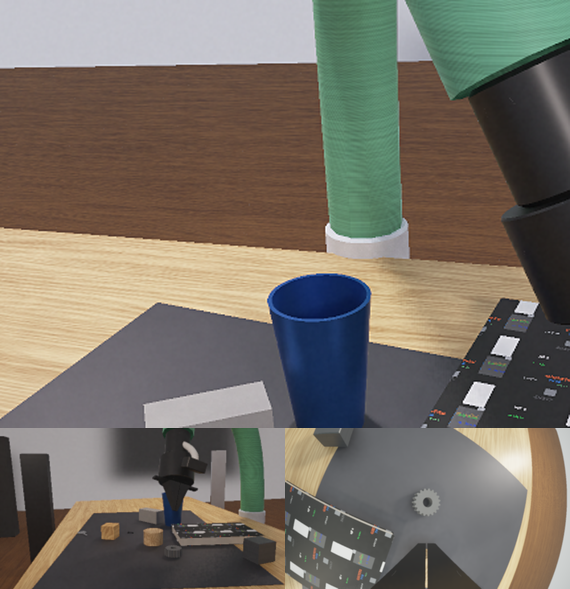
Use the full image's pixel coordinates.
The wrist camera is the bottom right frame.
The book seen at (x=330, y=544) is positioned to the gripper's left.
The distance from the fingertips to the gear seen at (x=431, y=500) is 9 cm.
The depth of the book seen at (x=330, y=544) is 13 cm.
Pointing the TCP at the book seen at (x=330, y=544) means moving it in the image down.
